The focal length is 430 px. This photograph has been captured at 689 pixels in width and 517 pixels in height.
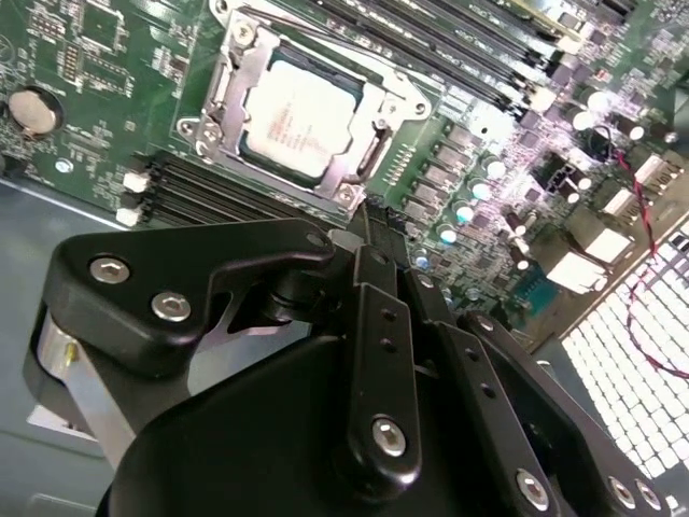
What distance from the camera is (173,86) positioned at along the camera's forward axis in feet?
0.63

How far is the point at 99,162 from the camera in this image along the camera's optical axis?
0.699 feet

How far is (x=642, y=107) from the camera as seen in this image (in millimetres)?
189

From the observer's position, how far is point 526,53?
0.17 metres

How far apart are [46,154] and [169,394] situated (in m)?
0.20

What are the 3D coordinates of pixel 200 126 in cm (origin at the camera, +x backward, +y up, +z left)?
(-19.7, 6.0, 6.6)

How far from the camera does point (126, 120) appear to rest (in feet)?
0.66

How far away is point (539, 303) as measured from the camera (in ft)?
0.78

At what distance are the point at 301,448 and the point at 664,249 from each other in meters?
0.19

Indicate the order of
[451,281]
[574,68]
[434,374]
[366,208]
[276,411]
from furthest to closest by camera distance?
[451,281] → [574,68] → [366,208] → [434,374] → [276,411]

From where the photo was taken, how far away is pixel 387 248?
0.441 feet

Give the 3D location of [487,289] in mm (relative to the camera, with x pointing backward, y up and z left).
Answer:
(-247, -19, -84)

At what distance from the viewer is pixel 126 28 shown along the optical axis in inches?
7.07

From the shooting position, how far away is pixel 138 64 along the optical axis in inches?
7.37

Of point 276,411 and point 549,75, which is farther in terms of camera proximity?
point 549,75

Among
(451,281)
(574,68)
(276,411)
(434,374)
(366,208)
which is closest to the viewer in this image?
(276,411)

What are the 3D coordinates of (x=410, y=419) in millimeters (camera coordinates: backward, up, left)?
(-67, -26, -11)

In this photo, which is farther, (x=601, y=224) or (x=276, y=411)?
(x=601, y=224)

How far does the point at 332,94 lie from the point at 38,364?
0.15 metres

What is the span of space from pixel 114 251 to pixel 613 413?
0.20 metres

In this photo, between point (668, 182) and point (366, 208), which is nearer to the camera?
point (366, 208)

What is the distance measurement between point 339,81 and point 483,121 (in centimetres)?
6.8

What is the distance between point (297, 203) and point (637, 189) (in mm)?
154
